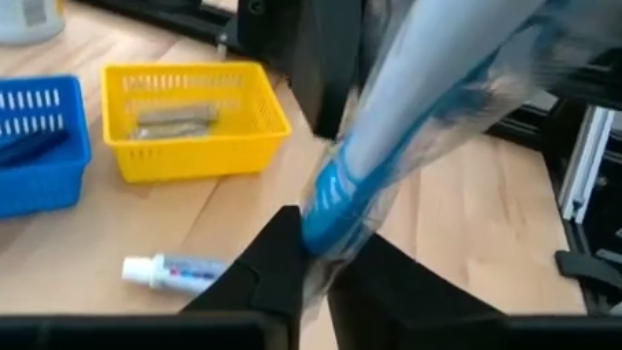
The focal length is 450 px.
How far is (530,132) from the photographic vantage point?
0.56 meters

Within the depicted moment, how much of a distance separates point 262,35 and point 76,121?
0.29 m

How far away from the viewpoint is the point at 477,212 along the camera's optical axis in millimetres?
454

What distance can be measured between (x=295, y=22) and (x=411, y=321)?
9.3cm

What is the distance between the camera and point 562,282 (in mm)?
415

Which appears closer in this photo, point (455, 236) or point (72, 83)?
point (72, 83)

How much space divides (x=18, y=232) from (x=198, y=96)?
20.4cm

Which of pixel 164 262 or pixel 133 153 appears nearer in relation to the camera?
pixel 164 262

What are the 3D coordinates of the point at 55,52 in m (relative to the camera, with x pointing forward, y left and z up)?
(0.474, 0.291, 0.139)

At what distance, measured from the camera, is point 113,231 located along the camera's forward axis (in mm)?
333

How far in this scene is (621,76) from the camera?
147mm

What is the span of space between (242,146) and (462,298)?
1.041 ft

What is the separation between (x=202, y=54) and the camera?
0.55m

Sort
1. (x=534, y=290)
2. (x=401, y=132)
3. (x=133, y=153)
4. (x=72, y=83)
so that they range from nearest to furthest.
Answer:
(x=401, y=132), (x=133, y=153), (x=72, y=83), (x=534, y=290)

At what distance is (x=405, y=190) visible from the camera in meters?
0.45

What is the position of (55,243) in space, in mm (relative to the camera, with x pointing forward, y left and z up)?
(313, 188, -51)

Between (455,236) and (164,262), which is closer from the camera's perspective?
(164,262)

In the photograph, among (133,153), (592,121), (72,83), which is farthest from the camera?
(592,121)

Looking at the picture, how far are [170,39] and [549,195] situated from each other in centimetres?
48.2

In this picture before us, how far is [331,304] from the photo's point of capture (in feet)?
0.31

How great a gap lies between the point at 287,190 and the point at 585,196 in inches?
12.44

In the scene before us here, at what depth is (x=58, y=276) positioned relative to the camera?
0.973 feet

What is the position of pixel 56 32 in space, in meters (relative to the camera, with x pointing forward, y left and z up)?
(0.494, 0.302, 0.169)
